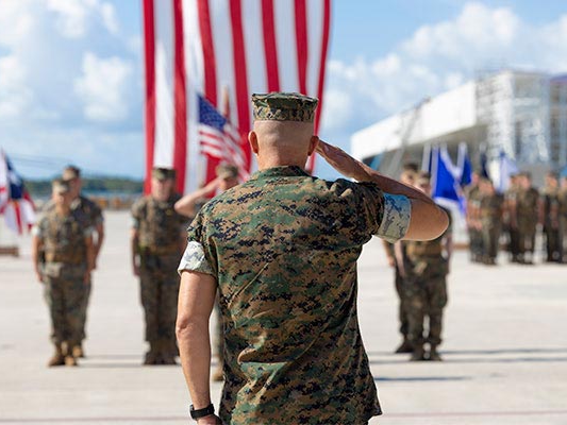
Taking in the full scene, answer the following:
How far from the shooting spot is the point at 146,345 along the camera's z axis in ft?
32.4

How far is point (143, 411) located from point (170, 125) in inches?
103

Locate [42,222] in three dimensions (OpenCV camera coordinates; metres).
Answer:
(-2.10, 0.09, 8.82)

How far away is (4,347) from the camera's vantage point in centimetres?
974

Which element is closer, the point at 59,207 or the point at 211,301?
the point at 211,301

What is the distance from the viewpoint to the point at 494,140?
5074 centimetres

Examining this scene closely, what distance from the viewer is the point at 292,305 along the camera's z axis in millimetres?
2877

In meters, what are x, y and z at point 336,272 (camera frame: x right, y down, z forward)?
(0.15, 0.17, 2.92)

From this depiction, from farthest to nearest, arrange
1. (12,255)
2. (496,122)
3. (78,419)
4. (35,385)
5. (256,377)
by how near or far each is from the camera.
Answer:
(496,122) > (12,255) > (35,385) > (78,419) > (256,377)

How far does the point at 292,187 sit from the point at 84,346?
7350 millimetres

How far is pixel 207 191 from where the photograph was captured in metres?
8.08

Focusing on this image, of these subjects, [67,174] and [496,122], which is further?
[496,122]

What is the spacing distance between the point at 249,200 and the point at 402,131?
2665 inches

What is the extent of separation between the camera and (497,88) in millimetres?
50457

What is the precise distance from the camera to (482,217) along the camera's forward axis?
20332 mm

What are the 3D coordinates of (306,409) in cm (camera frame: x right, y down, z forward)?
(7, 56, 286)

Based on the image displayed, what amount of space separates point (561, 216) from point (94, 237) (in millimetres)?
13977

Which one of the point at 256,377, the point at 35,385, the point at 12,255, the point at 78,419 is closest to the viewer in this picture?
the point at 256,377

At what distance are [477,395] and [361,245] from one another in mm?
4525

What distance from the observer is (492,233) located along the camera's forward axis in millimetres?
19848

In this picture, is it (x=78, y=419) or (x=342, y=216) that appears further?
(x=78, y=419)

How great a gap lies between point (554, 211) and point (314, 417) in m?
18.8

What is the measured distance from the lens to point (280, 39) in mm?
8594
